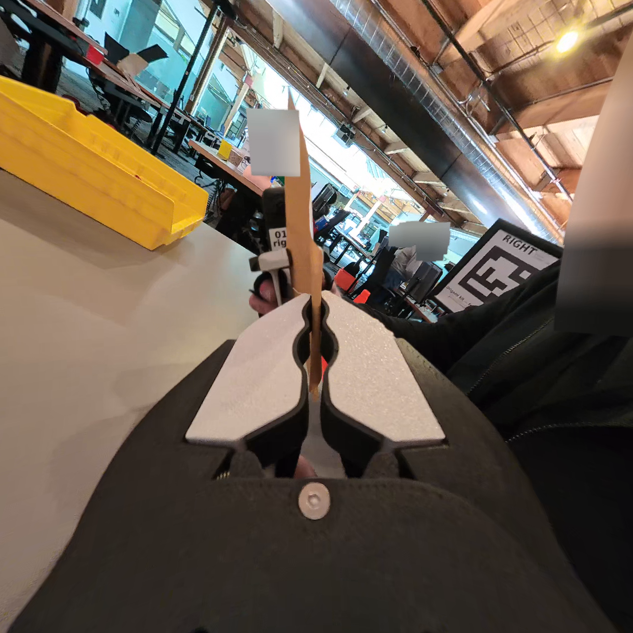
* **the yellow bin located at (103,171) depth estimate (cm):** 39.4
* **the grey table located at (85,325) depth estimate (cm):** 27.3
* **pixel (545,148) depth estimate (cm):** 365.8
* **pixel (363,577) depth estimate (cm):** 4.0
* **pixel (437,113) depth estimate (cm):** 336.4
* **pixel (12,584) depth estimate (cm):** 13.3
